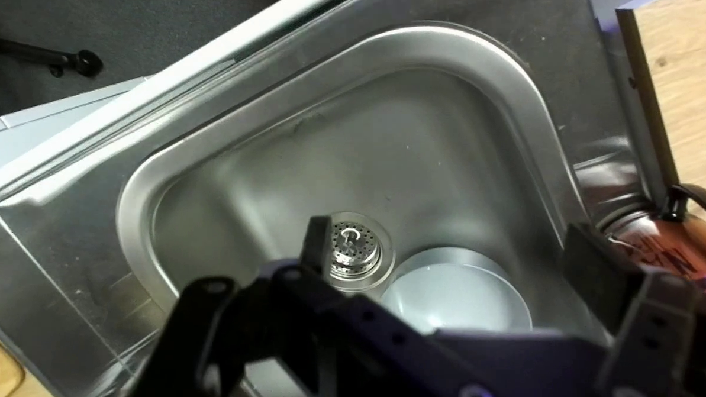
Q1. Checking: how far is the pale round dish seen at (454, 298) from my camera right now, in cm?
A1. around 51.6 centimetres

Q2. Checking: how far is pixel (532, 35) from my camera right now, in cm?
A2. around 29.6 centimetres

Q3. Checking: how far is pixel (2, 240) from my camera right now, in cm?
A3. around 40.6 centimetres

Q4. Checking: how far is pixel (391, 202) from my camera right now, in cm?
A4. around 51.2 centimetres

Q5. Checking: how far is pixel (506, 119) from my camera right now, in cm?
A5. around 32.0 centimetres

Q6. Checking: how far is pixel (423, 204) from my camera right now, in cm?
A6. around 50.8 centimetres

